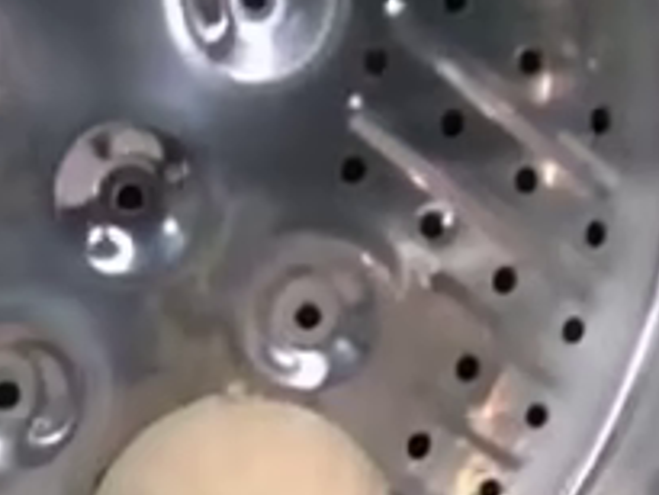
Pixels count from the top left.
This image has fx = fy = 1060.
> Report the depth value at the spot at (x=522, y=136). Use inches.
10.3 in
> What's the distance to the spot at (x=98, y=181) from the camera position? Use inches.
8.8 in
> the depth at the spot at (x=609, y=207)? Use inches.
10.7 in
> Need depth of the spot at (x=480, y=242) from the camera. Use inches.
10.3 in
